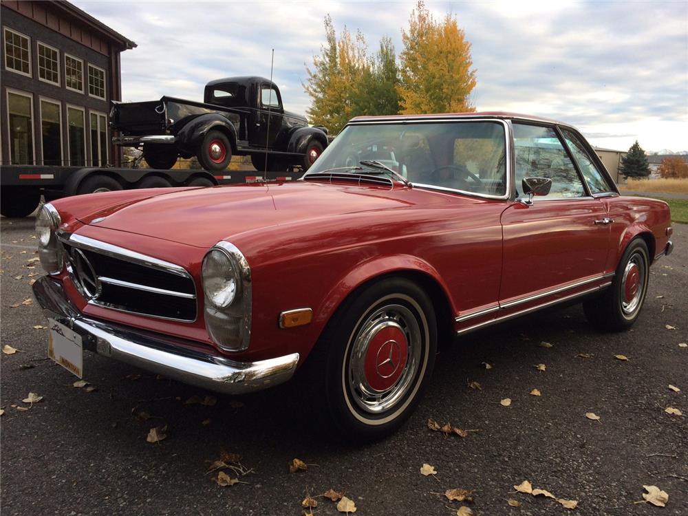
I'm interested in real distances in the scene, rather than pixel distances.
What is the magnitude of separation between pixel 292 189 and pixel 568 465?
1931mm

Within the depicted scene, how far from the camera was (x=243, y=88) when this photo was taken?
12242 millimetres

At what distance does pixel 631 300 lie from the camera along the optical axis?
445 cm

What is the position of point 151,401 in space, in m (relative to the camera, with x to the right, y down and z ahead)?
(-0.99, 0.74, 2.82)

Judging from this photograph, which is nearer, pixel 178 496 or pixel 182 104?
pixel 178 496

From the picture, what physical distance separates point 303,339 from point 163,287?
0.60 m

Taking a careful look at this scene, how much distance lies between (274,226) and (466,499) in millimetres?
1283

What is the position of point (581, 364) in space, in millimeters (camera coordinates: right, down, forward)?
(1577, 705, 3633)

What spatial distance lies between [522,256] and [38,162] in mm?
15682

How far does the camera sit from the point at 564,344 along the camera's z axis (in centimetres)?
404

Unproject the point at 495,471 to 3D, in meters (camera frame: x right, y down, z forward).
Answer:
(0.63, 0.90, 2.30)

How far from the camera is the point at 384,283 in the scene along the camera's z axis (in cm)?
232

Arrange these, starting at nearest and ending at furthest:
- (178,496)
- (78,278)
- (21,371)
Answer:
(178,496) < (78,278) < (21,371)

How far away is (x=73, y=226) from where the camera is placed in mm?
2627

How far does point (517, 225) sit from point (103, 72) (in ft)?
63.5

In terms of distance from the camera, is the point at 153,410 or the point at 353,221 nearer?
the point at 353,221

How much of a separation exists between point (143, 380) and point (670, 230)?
4.56 metres

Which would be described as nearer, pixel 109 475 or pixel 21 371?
pixel 109 475

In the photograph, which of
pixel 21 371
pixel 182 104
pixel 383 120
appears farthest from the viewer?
pixel 182 104

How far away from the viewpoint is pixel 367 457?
2377 mm

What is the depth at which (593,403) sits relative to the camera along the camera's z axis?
3.01 meters

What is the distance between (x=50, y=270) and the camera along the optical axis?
279 centimetres

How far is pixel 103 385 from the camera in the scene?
2.99 metres
